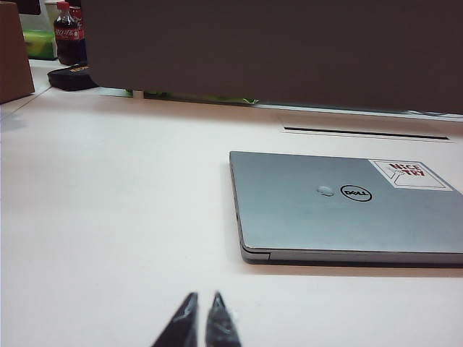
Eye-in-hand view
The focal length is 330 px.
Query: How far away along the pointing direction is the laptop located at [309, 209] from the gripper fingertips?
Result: The forward distance from the fingertips along the approach axis to the laptop located at [309, 209] is 26.2 cm.
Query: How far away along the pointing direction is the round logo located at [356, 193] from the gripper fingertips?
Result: The forward distance from the fingertips along the approach axis to the round logo located at [356, 193] is 31.1 cm.
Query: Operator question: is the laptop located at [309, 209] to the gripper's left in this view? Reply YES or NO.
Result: NO
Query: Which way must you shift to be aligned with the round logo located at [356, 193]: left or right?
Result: The side of the gripper that the round logo located at [356, 193] is on is the right.
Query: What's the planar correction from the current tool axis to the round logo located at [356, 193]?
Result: In the gripper's own frame, pointing the fingers straight at the round logo located at [356, 193] calls for a shift of 16.5 cm right and 15.7 cm down.
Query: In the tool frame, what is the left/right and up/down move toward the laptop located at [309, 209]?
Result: The sideways and vertical offset from the gripper's axis to the laptop located at [309, 209] is 9.3 cm right and 14.9 cm down.
